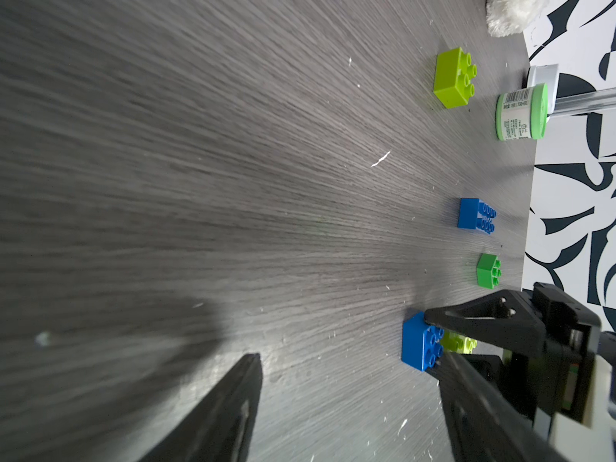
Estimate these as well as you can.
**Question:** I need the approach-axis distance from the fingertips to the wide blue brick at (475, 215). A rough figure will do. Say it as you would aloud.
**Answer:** Eighteen centimetres.

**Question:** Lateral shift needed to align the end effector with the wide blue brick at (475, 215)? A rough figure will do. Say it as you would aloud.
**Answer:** Fourteen centimetres to the right.

